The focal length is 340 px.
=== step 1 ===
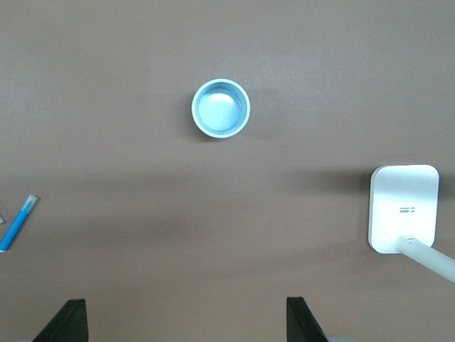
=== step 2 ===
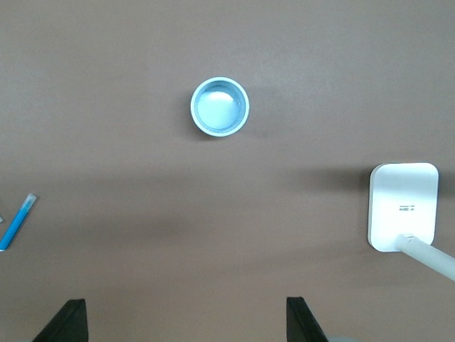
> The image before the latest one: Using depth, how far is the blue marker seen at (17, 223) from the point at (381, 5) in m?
0.773 metres
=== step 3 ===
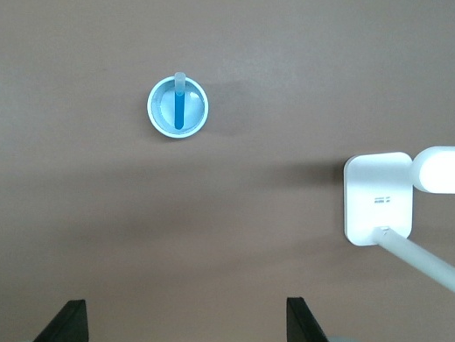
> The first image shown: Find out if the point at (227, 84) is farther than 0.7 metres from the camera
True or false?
false
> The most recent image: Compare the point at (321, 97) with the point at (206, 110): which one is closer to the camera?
the point at (206, 110)
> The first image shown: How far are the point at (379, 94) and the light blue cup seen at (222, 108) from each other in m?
0.283 metres
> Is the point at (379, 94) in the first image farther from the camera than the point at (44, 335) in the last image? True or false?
true
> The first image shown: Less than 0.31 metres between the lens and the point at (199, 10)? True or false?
false
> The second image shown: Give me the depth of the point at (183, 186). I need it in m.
0.636 metres
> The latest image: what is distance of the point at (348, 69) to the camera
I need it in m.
0.594 metres
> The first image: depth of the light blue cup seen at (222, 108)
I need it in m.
0.608 metres
